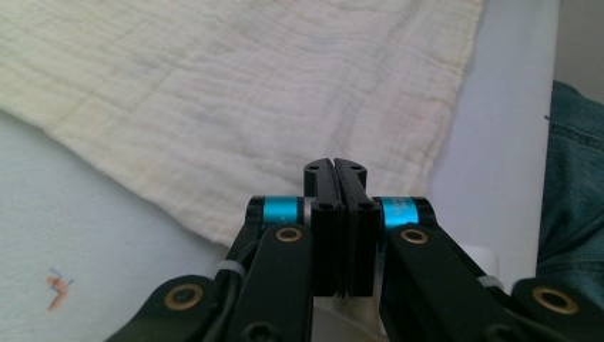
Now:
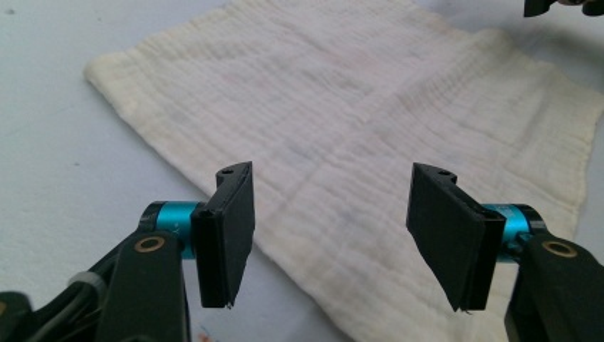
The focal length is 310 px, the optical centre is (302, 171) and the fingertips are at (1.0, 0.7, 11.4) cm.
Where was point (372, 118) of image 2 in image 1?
[232, 14]
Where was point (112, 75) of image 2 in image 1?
out of view
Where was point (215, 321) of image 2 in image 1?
[69, 259]
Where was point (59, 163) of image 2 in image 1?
out of view
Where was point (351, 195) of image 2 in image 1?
[204, 95]
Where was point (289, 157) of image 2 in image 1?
[134, 70]
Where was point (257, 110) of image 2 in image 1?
[96, 27]
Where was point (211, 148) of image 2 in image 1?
[32, 73]
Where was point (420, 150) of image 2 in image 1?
[290, 40]
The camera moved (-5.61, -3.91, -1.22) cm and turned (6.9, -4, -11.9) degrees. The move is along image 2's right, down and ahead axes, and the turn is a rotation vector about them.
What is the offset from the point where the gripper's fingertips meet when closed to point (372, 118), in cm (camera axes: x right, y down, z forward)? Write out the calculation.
In image 1: (232, 14)
Lens distortion: small
With the camera's turn undone = (232, 14) rotated by (-6.9, 4, 11.9) degrees = (285, 51)
Parallax in x = 285 − 372 = -87 px
Pixels from centre = 285 − 302 = -17 px
Depth = (focal length × move right − pixels from centre × move ahead) / parallax = (310 × (-5.61) − (-17) × (-1.22)) / (-87) = (-1739.1 − 20.74) / (-87) = -1759.84 / (-87) = 20.2 cm
Right of the camera = (x − centre x) × depth / focal length = (372 − 302) × 20.2 / 310 = 4.6 cm
Down from the camera = (y − centre y) × depth / focal length = (118 − 171) × 20.2 / 310 = -3.5 cm
From the fingertips = (right, down, depth) − fingertips = (4.6, -3.5, 20.2) − (1.0, 0.7, 11.4) = (3.6, -4.2, 8.8) cm
Would the fingertips close on that exact spot? no
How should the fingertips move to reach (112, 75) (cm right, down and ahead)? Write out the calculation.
In image 1: out of view, so can't triangulate
Estimated depth ≈ 19.7 cm
Right of the camera = (x − centre x) × depth / focal length = (112 − 302) × 19.7 / 310 = -12.1 cm
Down from the camera = (y − centre y) × depth / focal length = (75 − 171) × 19.7 / 310 = -6.1 cm
From the fingertips = (right, down, depth) − fingertips = (-12.1, -6.1, 19.7) − (1.0, 0.7, 11.4) = (-13.1, -6.8, 8.3) cm
Would the fingertips close on that exact spot? no
